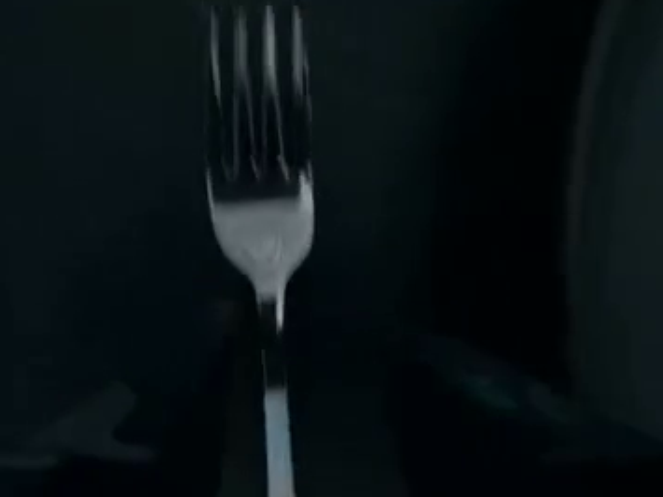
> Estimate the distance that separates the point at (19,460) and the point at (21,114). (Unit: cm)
10.0
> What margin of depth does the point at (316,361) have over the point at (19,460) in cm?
10.4
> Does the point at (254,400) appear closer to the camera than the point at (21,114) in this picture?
no
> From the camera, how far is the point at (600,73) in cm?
13.8
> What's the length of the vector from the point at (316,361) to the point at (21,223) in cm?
7.1
